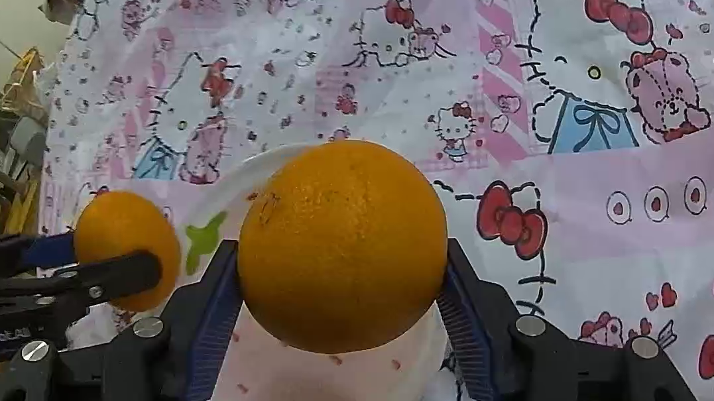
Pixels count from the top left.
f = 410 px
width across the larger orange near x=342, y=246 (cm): 5.6
